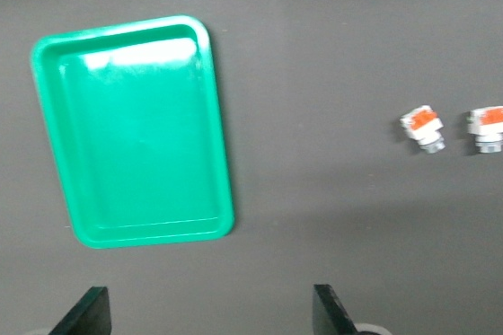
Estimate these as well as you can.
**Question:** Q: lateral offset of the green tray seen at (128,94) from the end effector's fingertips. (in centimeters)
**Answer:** left: 15.2

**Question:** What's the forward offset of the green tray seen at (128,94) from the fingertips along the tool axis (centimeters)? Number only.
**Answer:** 38.3

